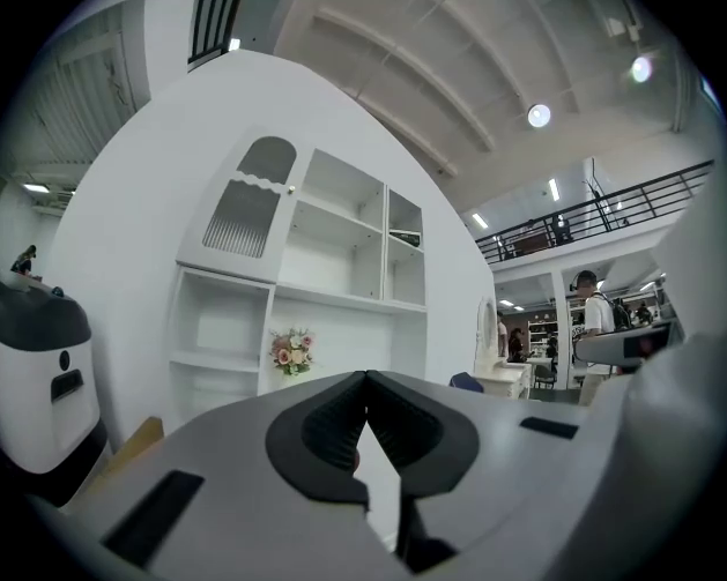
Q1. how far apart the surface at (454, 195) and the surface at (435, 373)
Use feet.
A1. 20.2

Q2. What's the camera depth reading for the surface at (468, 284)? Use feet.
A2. 5.7

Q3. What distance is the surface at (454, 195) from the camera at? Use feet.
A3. 16.9

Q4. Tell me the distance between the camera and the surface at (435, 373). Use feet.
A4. 3.8

